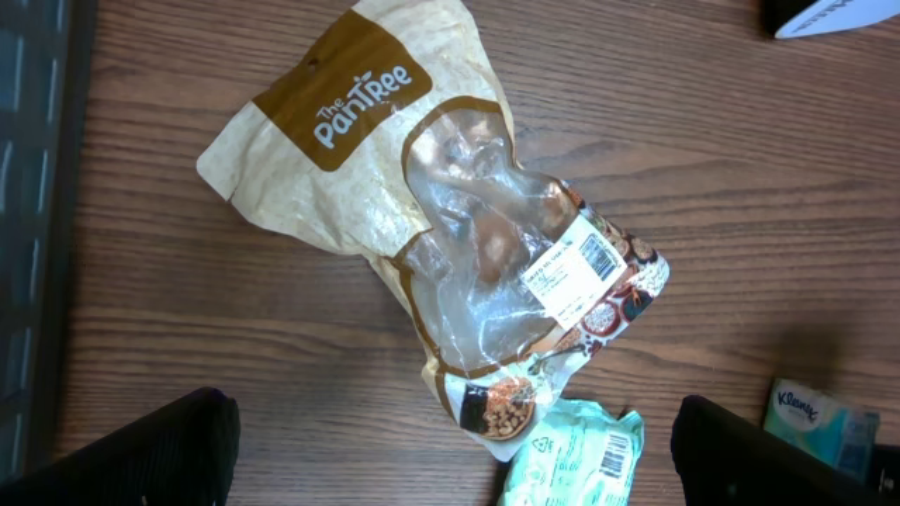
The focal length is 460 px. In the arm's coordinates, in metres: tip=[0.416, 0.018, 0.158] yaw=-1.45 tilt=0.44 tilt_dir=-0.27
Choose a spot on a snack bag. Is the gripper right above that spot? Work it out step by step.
Snack bag: at (360, 160)
Going straight down, the gripper lands at: (401, 307)
Offset right in the picture ~ -0.020 m
Offset up in the picture ~ 0.069 m
Picture right, in the arm's axes = (cos(yaw), sin(yaw)) = (cos(-1.45), sin(-1.45)) = (0.121, -0.993)
Picture up, in the arm's axes = (-sin(yaw), cos(yaw)) = (0.993, 0.121)
Move = offset right * picture right + offset up * picture up = -0.020 * (0.121, -0.993) + 0.069 * (0.993, 0.121) = (0.066, 0.028) m
New position = tip + move = (0.416, 0.018) + (0.066, 0.028) = (0.482, 0.046) m
Distance to move = sqrt(0.066**2 + 0.028**2) = 0.072 m
Lined up (within 0.02 m)? 0.072 >= 0.02, so no
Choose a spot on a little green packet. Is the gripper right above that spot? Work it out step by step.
Little green packet: at (577, 458)
Going straight down, the gripper lands at: (401, 307)
Offset right in the picture ~ 0.099 m
Offset up in the picture ~ -0.090 m
Picture right, in the arm's axes = (cos(yaw), sin(yaw)) = (cos(-1.45), sin(-1.45)) = (0.121, -0.993)
Picture up, in the arm's axes = (-sin(yaw), cos(yaw)) = (0.993, 0.121)
Move = offset right * picture right + offset up * picture up = 0.099 * (0.121, -0.993) + (-0.090) * (0.993, 0.121) = (-0.077, -0.109) m
New position = tip + move = (0.416, 0.018) + (-0.077, -0.109) = (0.339, -0.091) m
Distance to move = sqrt((-0.077)**2 + (-0.109)**2) = 0.133 m
Lined up (within 0.02 m)? 0.133 >= 0.02, so no
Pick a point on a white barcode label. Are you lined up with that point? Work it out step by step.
White barcode label: at (580, 267)
Going straight down, the gripper lands at: (401, 307)
Offset right in the picture ~ 0.089 m
Offset up in the picture ~ 0.020 m
Picture right, in the arm's axes = (cos(yaw), sin(yaw)) = (cos(-1.45), sin(-1.45)) = (0.121, -0.993)
Picture up, in the arm's axes = (-sin(yaw), cos(yaw)) = (0.993, 0.121)
Move = offset right * picture right + offset up * picture up = 0.089 * (0.121, -0.993) + 0.020 * (0.993, 0.121) = (0.031, -0.086) m
New position = tip + move = (0.416, 0.018) + (0.031, -0.086) = (0.447, -0.068) m
Distance to move = sqrt(0.031**2 + (-0.086)**2) = 0.091 m
Lined up (within 0.02 m)? 0.091 >= 0.02, so no
